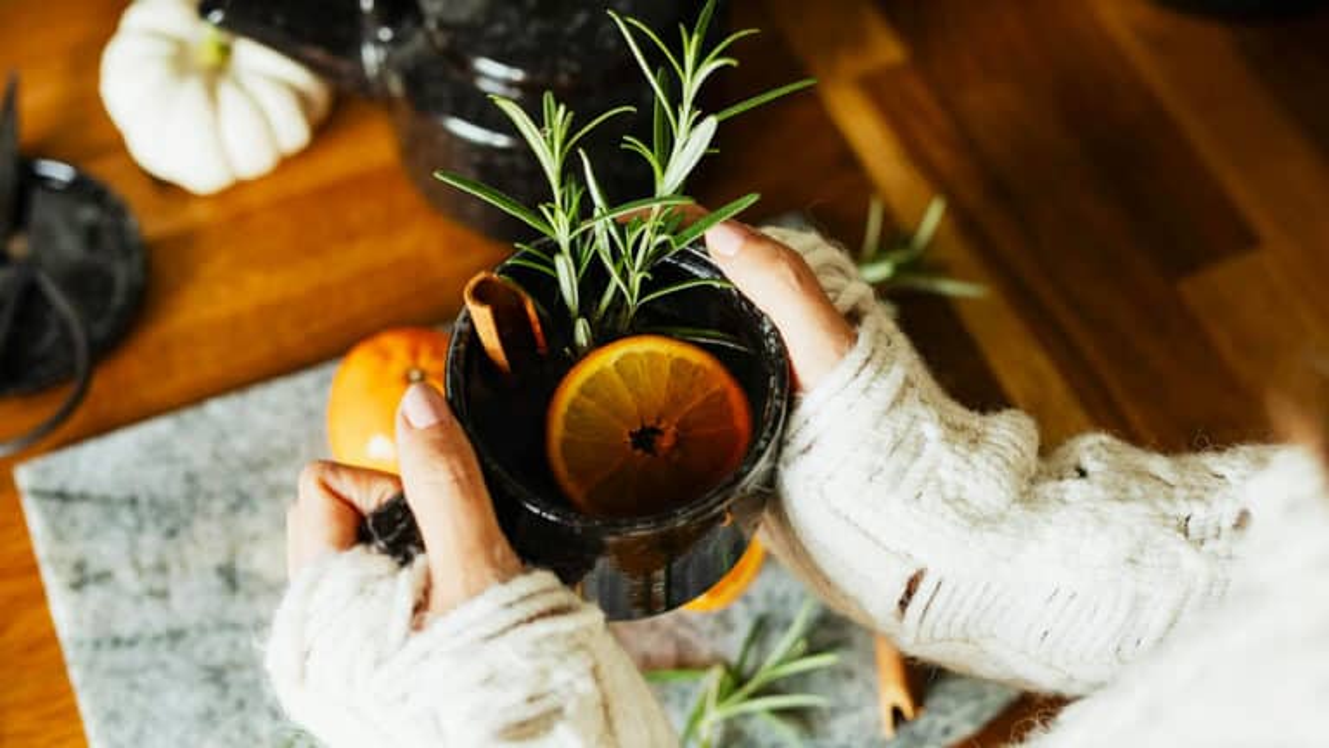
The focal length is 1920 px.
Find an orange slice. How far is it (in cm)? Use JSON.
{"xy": [646, 426], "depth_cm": 51.6}
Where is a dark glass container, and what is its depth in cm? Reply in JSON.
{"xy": [644, 541], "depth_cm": 49.9}
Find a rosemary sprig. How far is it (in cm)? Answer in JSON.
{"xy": [909, 257], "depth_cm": 69.6}
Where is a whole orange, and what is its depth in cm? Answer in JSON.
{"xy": [379, 392], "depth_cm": 62.3}
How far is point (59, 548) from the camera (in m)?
0.65
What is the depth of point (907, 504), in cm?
52.8
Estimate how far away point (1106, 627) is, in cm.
54.1
